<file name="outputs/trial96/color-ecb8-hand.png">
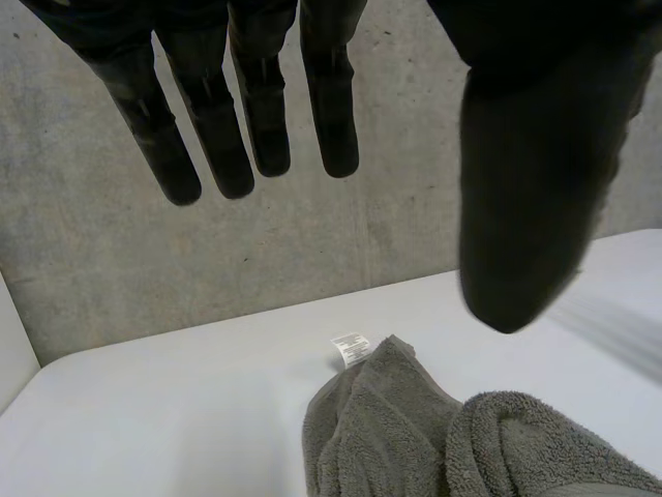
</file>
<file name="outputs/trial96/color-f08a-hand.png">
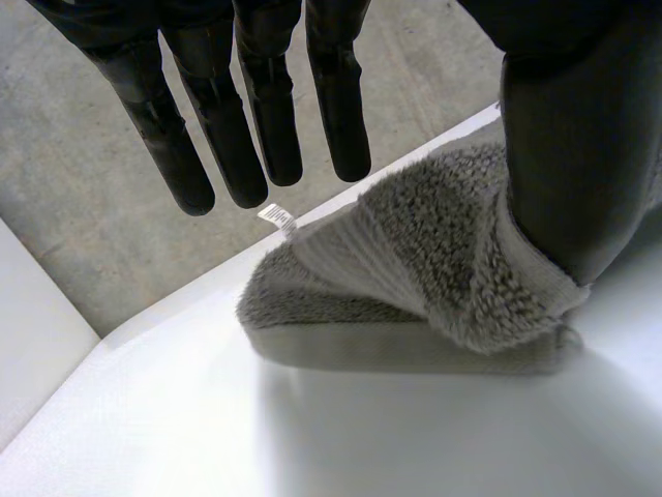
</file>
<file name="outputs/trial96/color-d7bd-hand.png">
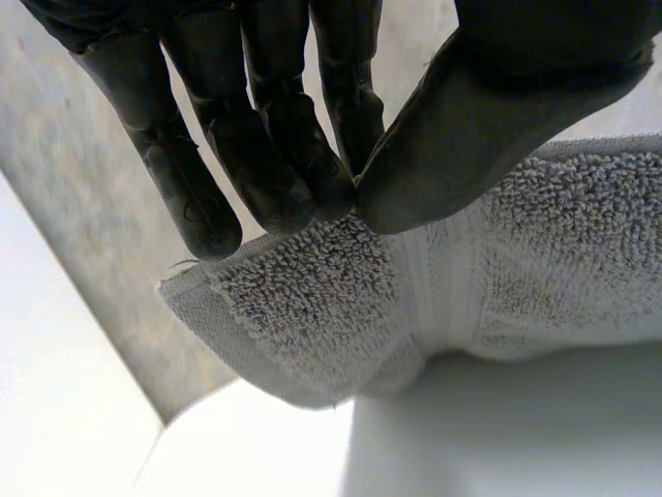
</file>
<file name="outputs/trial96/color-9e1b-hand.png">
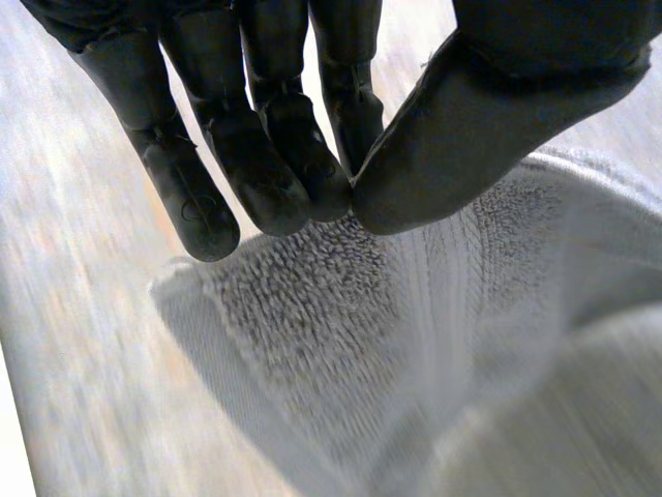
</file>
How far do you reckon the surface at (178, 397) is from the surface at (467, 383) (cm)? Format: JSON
{"answer_cm": 33.4}
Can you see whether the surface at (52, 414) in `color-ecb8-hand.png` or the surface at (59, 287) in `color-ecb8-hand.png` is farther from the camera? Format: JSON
{"answer": "surface at (59, 287) in `color-ecb8-hand.png`"}
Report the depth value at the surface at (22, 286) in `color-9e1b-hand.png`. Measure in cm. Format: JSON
{"answer_cm": 49.0}
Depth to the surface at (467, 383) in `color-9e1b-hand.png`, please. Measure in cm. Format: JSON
{"answer_cm": 47.2}
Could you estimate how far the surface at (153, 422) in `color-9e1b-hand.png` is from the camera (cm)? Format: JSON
{"answer_cm": 45.6}
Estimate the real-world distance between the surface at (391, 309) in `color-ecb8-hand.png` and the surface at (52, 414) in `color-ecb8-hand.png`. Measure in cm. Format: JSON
{"answer_cm": 49.7}
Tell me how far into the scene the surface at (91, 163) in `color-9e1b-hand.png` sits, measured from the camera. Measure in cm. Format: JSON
{"answer_cm": 53.2}
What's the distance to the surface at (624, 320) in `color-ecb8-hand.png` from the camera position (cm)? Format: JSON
{"answer_cm": 55.9}
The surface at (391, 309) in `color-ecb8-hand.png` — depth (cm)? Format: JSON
{"answer_cm": 67.3}
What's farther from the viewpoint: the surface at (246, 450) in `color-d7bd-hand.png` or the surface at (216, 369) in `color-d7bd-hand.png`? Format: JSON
{"answer": "surface at (216, 369) in `color-d7bd-hand.png`"}
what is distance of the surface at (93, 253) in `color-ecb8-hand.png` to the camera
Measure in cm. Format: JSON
{"answer_cm": 63.5}
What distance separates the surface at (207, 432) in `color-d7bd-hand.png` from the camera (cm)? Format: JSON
{"answer_cm": 51.4}
